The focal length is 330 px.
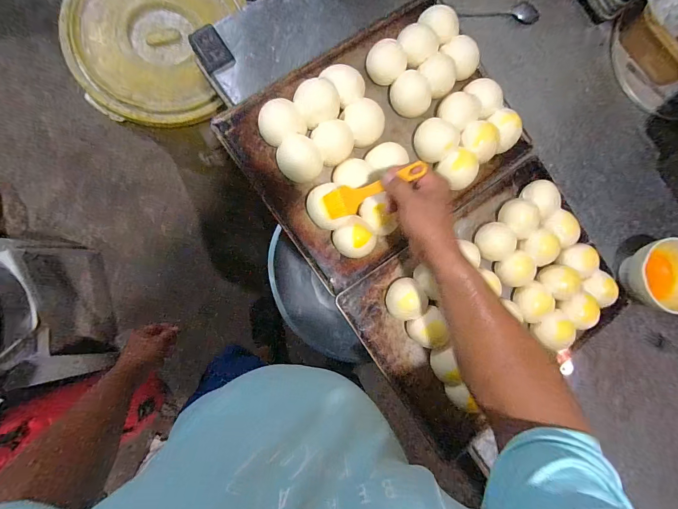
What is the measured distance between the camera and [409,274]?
1.743 feet

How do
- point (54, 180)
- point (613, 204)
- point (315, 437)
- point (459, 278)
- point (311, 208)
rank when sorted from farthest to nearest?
point (54, 180)
point (613, 204)
point (311, 208)
point (459, 278)
point (315, 437)

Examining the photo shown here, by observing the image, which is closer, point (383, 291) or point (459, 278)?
point (459, 278)

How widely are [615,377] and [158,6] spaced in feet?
4.26

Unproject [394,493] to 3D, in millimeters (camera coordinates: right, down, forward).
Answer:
(40, 173, 237)

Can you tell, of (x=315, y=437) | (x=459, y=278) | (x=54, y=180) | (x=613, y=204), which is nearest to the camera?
(x=315, y=437)

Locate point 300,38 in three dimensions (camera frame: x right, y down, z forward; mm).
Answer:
(-64, -354, 538)

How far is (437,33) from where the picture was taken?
0.53 meters

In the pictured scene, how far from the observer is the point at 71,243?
3.944ft

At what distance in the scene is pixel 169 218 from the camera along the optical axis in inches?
53.57

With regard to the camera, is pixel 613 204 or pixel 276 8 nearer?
pixel 276 8

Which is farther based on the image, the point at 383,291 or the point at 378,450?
the point at 383,291

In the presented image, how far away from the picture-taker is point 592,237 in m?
0.62

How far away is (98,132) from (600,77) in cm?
160.9

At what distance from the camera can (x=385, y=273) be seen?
0.53 meters

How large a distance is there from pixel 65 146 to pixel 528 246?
164.0 centimetres

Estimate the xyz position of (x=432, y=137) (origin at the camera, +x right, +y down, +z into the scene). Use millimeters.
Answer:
(149, -188, 527)

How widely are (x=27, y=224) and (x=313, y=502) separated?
1.55 meters

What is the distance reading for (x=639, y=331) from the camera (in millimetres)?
620

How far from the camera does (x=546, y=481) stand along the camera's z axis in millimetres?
267

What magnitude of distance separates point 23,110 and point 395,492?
182.3 cm

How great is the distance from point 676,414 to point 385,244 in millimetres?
648

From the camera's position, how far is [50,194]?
128.3 centimetres
